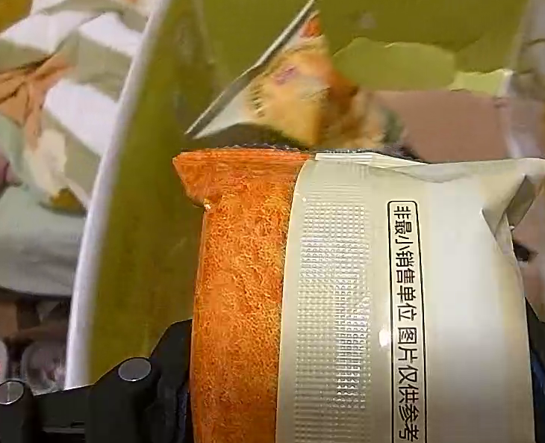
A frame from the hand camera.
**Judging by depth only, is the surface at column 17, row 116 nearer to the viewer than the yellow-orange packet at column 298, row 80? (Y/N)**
N

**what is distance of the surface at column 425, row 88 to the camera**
Roughly 0.330 m

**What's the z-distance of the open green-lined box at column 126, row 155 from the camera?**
Roughly 0.205 m

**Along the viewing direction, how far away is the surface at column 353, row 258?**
Roughly 0.079 m

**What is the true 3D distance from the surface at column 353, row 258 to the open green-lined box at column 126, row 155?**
Roughly 0.154 m

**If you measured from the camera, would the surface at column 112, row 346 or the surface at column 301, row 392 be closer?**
The surface at column 301, row 392

